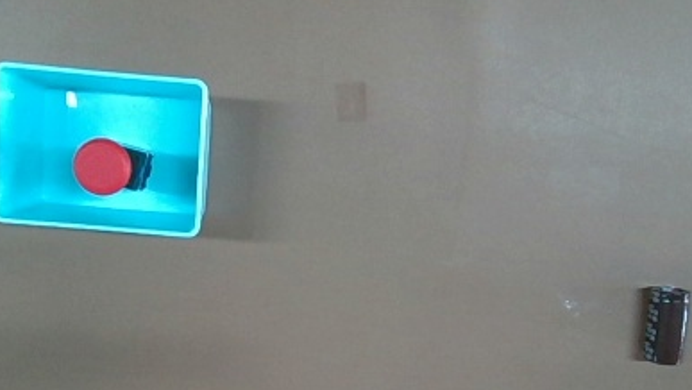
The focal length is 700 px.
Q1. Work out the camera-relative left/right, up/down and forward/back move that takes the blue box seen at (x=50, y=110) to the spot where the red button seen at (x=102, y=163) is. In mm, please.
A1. Right 63 millimeters / down 51 millimeters / back 66 millimeters

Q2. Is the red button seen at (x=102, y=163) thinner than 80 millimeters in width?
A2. Yes

